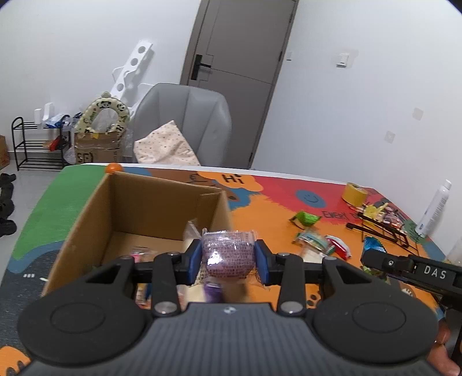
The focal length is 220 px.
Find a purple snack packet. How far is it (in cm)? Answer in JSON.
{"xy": [228, 254], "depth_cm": 13.6}
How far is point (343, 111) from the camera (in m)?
1.108
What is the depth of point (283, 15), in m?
1.487
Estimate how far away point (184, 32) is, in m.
1.416
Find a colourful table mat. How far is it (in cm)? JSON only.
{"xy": [277, 199], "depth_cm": 51.8}
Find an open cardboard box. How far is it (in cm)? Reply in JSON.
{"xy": [94, 208], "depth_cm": 20.8}
